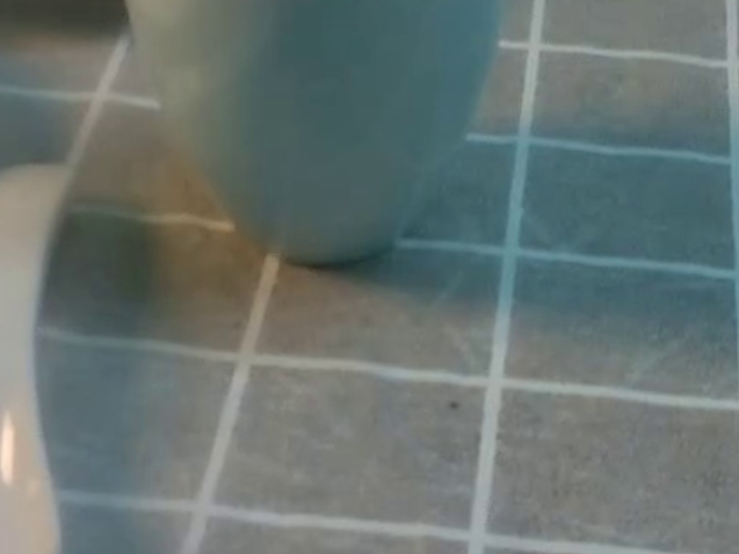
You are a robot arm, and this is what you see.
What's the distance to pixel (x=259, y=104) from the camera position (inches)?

11.9 inches

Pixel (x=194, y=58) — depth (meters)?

0.301 meters

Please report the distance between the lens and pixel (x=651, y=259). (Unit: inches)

13.5 inches

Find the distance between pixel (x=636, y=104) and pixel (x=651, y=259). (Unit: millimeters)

57 millimeters

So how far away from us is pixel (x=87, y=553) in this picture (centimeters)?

28.3 centimeters

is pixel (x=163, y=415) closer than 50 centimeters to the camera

yes

